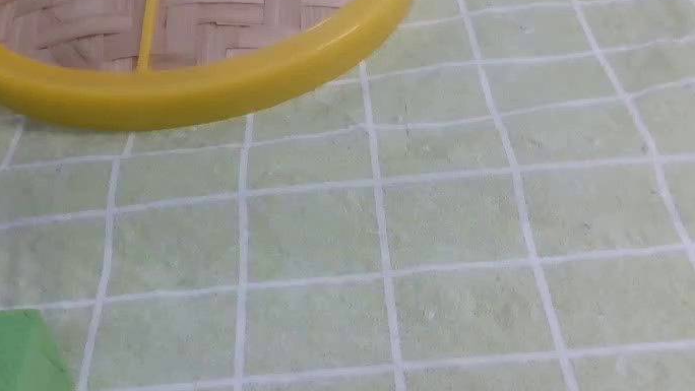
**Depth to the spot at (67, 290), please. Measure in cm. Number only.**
31.3

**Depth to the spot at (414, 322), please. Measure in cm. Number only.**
28.9

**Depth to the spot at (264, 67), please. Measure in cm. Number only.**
38.5

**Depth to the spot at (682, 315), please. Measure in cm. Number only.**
28.3

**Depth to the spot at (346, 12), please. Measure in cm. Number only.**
41.0

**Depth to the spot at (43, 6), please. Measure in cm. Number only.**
42.5

